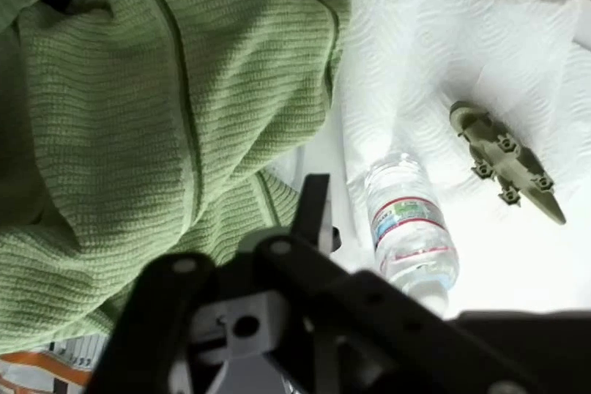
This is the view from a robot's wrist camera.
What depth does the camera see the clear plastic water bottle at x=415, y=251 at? 387 mm
